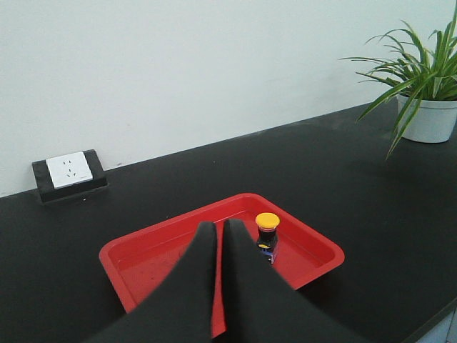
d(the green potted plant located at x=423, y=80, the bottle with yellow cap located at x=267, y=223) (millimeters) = 692
